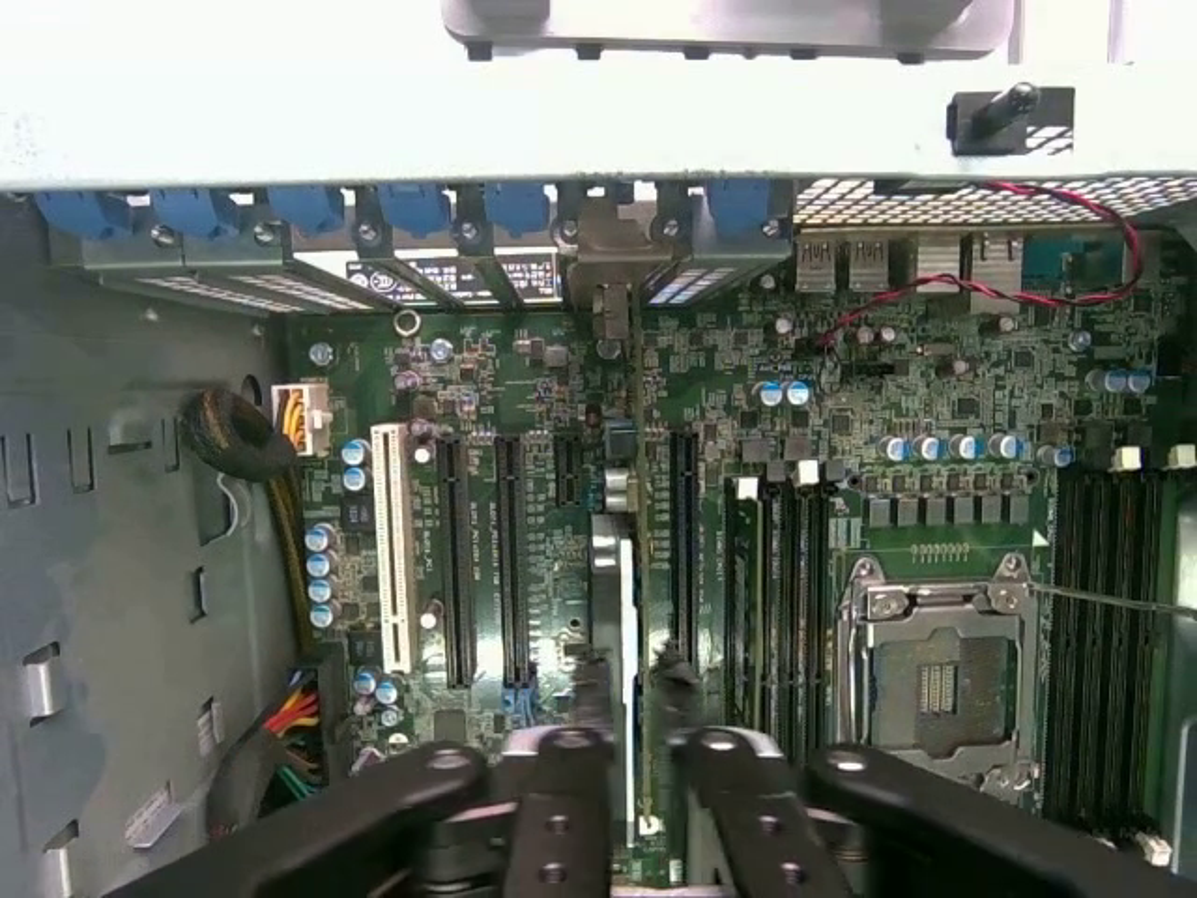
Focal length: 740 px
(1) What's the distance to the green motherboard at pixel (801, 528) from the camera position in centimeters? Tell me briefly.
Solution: Estimated at 26.4 cm.
